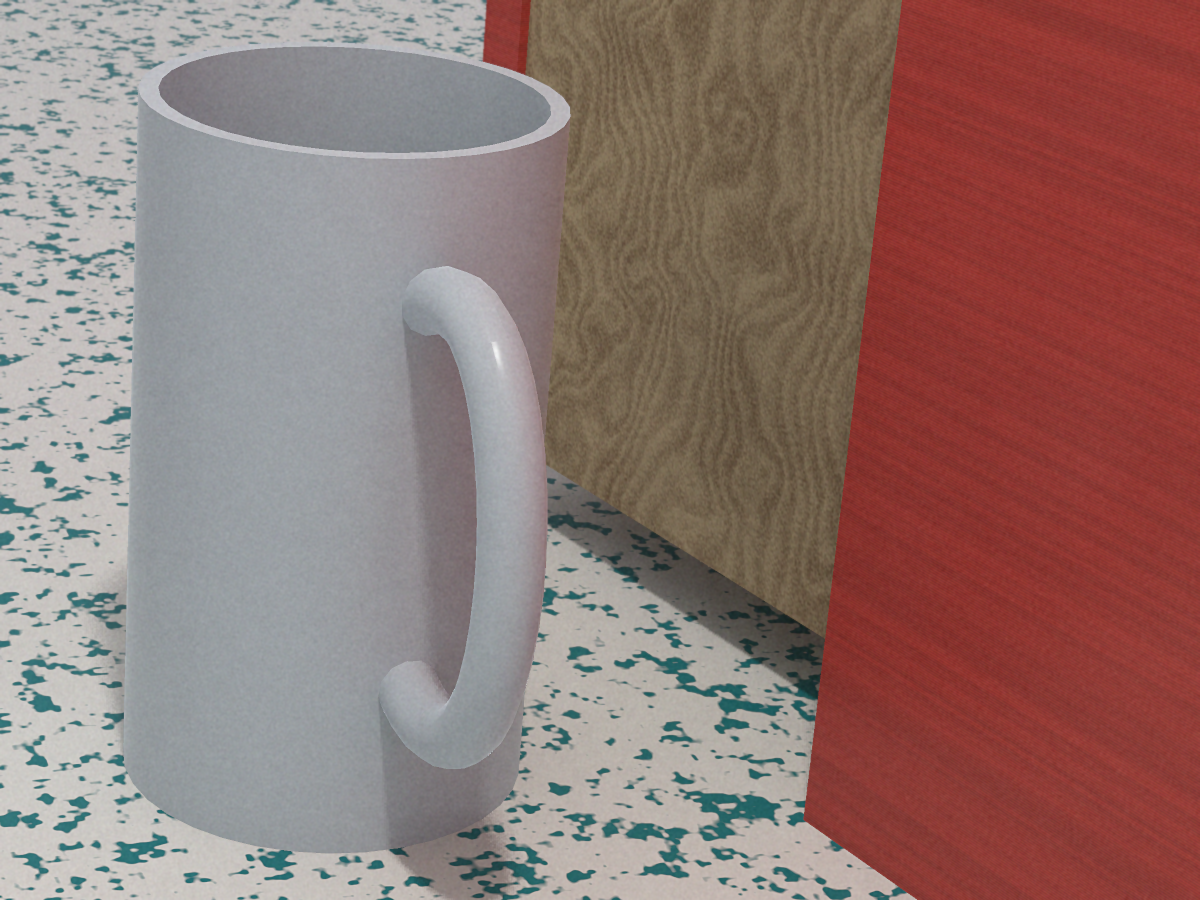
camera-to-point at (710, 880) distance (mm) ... 465
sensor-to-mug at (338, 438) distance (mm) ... 437
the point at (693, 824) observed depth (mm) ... 481
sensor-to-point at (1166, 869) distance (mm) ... 417
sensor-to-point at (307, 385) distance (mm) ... 434
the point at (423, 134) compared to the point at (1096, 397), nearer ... point at (1096, 397)
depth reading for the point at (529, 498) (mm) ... 410
